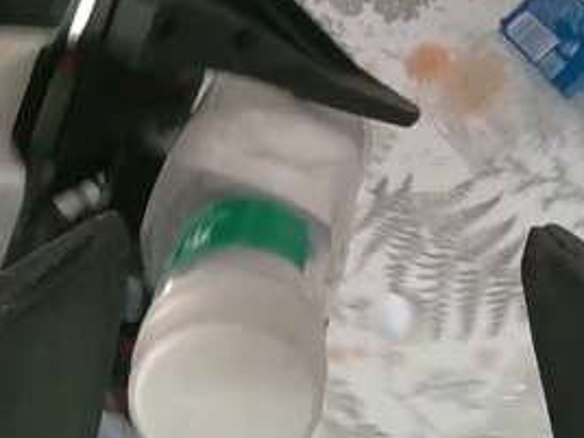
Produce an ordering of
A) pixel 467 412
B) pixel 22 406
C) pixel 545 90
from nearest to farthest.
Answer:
pixel 22 406 → pixel 467 412 → pixel 545 90

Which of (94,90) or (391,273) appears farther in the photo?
(391,273)

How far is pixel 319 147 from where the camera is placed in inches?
9.92

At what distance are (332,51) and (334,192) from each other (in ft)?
0.254

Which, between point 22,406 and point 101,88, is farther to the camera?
point 101,88

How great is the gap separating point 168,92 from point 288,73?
48 millimetres

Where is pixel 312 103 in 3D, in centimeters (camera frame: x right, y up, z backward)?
(0.7, 3.7, -27.5)

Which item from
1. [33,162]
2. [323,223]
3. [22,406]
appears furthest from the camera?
[33,162]

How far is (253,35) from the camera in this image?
0.851ft

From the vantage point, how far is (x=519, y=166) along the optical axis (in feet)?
1.762

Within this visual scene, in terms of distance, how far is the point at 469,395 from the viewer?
0.511 metres

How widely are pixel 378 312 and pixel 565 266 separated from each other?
1.452 ft

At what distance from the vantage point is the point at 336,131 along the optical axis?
0.883ft

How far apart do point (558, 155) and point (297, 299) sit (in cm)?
38.6

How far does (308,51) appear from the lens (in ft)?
0.948

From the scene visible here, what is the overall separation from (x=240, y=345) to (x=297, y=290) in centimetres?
1.9

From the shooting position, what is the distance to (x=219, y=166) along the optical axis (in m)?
0.230

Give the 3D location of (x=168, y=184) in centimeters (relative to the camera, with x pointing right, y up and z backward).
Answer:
(-3.4, 1.0, -23.8)

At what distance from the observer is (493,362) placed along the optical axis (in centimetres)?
50.9

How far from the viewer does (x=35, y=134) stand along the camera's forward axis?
246 mm

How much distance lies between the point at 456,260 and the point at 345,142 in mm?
293

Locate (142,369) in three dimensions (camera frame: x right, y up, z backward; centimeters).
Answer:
(-2.9, -2.9, -17.2)
